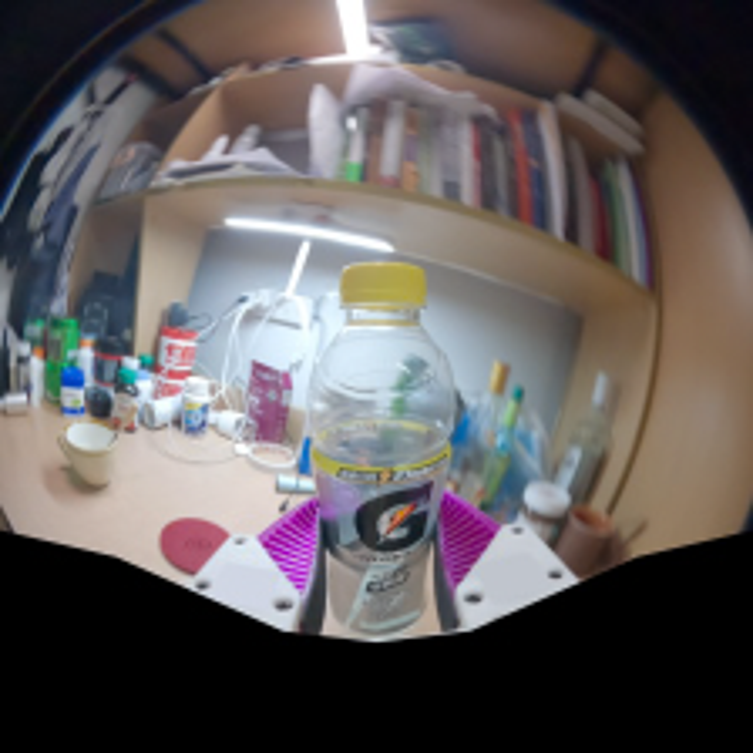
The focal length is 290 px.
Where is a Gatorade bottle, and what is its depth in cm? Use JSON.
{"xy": [381, 394], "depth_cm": 9.3}
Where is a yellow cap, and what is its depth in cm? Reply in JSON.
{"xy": [381, 284], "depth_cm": 9.5}
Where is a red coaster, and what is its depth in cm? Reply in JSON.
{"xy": [186, 546], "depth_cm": 22.1}
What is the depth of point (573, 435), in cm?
44.4
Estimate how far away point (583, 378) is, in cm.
55.4
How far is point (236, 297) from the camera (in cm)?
67.9
